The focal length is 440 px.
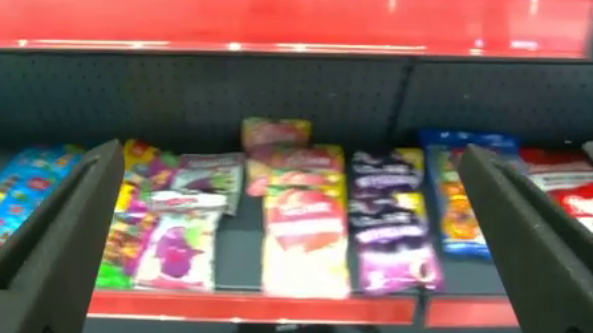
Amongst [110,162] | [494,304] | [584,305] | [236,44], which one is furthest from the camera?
[494,304]

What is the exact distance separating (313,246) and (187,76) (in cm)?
31.7

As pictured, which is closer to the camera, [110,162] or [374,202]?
[110,162]

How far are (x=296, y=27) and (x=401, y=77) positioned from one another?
43.6cm

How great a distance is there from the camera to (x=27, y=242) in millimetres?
88

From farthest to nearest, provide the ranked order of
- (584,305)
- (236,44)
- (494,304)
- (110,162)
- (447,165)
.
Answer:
1. (447,165)
2. (494,304)
3. (236,44)
4. (110,162)
5. (584,305)

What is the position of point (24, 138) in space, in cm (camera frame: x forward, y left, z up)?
(72.4, 46.8, 4.8)

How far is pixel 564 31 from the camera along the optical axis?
0.963ft

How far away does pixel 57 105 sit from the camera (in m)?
0.687

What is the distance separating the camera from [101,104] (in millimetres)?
691

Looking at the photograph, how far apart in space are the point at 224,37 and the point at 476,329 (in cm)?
92.8

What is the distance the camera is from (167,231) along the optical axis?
1.936ft

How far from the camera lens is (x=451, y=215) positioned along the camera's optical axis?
63.8cm

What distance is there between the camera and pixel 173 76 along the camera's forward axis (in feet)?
2.174

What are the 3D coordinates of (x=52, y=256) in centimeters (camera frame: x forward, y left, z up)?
(8.5, 4.9, -1.8)

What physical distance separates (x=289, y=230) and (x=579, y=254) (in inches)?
20.50

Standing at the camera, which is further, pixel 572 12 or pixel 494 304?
pixel 494 304

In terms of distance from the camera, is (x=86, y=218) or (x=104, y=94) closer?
(x=86, y=218)

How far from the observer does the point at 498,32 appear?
11.46 inches

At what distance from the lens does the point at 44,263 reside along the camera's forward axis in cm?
8.3

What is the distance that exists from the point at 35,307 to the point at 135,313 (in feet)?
1.792

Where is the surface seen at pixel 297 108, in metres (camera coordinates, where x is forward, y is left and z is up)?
(0.716, -0.001, 0.093)

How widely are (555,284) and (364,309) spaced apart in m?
0.521
